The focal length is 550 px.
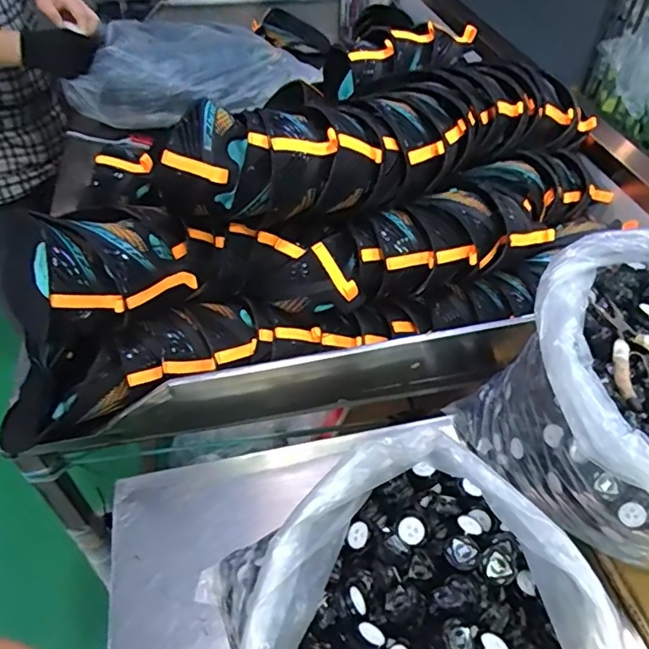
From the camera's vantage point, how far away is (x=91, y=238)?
0.54 meters

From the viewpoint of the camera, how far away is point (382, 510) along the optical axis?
0.46 metres

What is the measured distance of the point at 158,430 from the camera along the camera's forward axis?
2.151 ft

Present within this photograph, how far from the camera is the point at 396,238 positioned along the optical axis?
63.0 centimetres

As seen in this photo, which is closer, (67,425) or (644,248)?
(644,248)

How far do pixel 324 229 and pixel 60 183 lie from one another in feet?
2.52

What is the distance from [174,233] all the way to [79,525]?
0.45 m

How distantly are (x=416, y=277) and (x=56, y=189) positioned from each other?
33.66 inches

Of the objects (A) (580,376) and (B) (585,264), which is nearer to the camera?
(A) (580,376)

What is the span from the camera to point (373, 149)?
56.8 cm

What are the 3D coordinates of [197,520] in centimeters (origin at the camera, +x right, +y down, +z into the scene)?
(-13.5, 20.9, 59.6)

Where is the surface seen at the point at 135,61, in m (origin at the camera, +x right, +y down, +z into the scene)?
(-0.341, -0.476, 0.994)

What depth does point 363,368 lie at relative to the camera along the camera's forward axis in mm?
645

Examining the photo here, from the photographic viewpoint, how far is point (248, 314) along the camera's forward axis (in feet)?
2.15

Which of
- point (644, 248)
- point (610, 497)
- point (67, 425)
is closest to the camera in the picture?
point (610, 497)

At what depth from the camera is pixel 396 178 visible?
0.58 meters

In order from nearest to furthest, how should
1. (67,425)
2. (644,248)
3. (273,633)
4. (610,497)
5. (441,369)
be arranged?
(273,633)
(610,497)
(644,248)
(67,425)
(441,369)

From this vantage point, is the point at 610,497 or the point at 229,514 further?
the point at 229,514

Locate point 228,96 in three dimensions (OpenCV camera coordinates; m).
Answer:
(-0.199, -0.473, 1.136)

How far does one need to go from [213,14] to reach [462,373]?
3.760ft

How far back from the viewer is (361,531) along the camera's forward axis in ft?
1.45

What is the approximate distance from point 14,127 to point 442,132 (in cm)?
81.8

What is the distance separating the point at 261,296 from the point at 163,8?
41.85 inches
